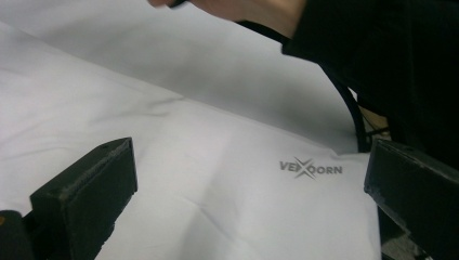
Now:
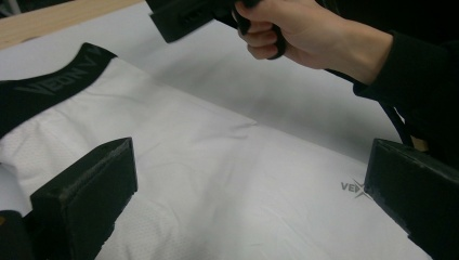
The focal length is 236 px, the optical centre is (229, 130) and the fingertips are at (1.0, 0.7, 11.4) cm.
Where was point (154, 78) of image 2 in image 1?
[43, 42]
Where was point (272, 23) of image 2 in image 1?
out of view
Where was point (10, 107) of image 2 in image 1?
out of view
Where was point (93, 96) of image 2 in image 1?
out of view
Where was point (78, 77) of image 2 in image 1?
out of view
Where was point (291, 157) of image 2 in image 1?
[222, 136]
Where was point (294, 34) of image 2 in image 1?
out of view
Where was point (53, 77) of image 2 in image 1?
out of view
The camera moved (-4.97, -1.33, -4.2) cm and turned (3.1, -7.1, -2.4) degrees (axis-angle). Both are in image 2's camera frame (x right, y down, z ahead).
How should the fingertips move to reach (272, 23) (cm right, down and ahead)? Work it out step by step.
In image 1: out of view, so can't triangulate
Estimated depth ≈ 22.9 cm
Right of the camera = (x − centre x) × depth ÷ focal length = (272 − 229) × 22.9 ÷ 236 = 4.2 cm
Down from the camera = (y − centre y) × depth ÷ focal length = (23 − 130) × 22.9 ÷ 236 = -10.4 cm
From the fingertips = (right, down, depth) − fingertips = (4.2, -10.4, 22.9) − (1.0, 0.7, 11.4) = (3.2, -11.1, 11.5) cm
Between the fingers? no
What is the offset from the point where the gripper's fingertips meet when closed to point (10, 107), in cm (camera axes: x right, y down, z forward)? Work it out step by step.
In image 1: out of view, so can't triangulate
Estimated depth ≈ 17.6 cm
Right of the camera ≈ -16.5 cm
Down from the camera ≈ -1.7 cm
From the fingertips = (right, down, depth) − fingertips = (-16.5, -1.7, 17.6) − (1.0, 0.7, 11.4) = (-17.5, -2.4, 6.2) cm
Between the fingers? no
